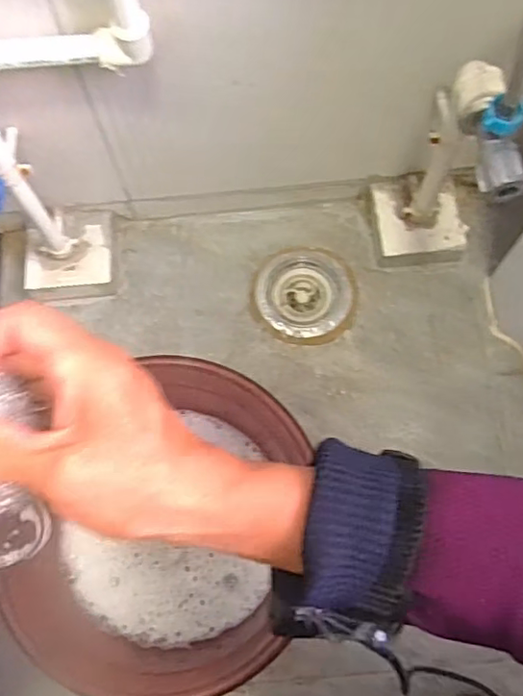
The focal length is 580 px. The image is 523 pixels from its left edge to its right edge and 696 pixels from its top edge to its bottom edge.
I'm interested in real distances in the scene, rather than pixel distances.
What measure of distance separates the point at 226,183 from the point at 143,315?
198 mm

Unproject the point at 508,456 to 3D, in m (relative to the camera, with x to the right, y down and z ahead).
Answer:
(0.286, 0.126, 0.675)

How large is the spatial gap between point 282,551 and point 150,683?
35.0 cm

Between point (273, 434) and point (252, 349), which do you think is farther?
point (252, 349)

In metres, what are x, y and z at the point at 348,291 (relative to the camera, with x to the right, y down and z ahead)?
(0.110, -0.071, 0.743)

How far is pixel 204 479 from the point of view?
0.847ft

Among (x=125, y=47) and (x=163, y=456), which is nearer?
(x=163, y=456)

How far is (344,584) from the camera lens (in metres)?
0.25

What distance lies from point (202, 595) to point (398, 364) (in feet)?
1.14

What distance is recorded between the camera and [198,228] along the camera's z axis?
778 mm

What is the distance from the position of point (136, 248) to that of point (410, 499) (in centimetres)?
58.1

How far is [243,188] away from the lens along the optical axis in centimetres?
75.7

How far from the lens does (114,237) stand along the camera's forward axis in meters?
0.75

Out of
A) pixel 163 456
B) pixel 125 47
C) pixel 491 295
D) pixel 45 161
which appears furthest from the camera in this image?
pixel 491 295

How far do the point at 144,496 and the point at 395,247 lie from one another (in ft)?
1.81

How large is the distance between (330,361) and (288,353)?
5.2 centimetres

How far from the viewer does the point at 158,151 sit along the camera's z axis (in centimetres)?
66.2

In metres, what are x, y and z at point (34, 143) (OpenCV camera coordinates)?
(-0.241, -0.216, 0.620)

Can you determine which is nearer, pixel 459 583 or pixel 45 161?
pixel 459 583

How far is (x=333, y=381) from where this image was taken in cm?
69.8

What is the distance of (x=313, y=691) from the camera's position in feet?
1.94

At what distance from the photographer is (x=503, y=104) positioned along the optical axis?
1.469 feet

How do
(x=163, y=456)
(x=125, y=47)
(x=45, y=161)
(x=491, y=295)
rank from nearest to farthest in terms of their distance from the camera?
(x=163, y=456) → (x=125, y=47) → (x=45, y=161) → (x=491, y=295)
